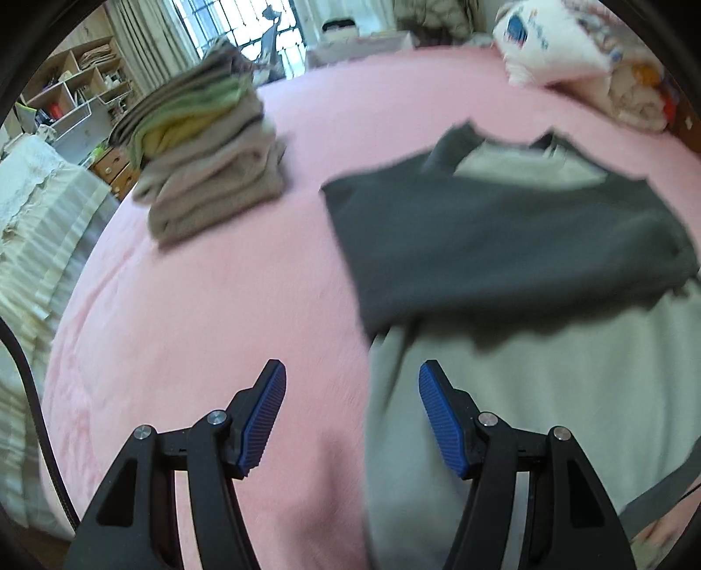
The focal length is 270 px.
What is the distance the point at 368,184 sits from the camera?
262mm

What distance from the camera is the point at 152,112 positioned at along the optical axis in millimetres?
213

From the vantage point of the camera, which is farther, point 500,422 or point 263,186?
point 263,186

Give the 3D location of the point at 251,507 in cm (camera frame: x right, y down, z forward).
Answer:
(-7.0, 15.1, 13.9)

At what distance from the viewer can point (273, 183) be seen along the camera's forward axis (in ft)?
1.112

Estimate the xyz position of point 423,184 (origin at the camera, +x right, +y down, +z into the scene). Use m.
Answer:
(0.074, -0.112, 0.246)

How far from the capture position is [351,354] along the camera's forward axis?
197 millimetres

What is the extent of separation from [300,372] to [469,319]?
128 millimetres

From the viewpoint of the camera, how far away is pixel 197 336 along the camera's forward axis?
0.777 feet

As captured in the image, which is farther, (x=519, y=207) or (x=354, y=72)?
(x=354, y=72)

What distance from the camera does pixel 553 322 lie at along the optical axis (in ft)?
0.504

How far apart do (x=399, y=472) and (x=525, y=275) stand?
147 mm

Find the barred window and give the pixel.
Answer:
(246, 26)

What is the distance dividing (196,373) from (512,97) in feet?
2.750

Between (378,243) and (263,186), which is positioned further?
(263,186)

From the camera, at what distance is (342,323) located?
0.703ft

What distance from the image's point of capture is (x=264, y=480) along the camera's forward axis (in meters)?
0.152

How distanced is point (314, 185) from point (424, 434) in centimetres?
31.6
